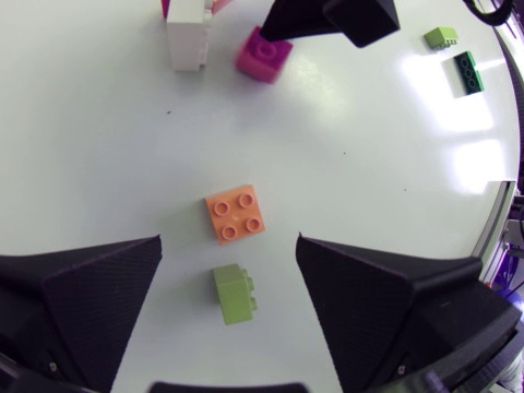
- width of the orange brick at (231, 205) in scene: 3.2 cm
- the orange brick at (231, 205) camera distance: 15.7 cm
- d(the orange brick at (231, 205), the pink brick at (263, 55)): 10.0 cm
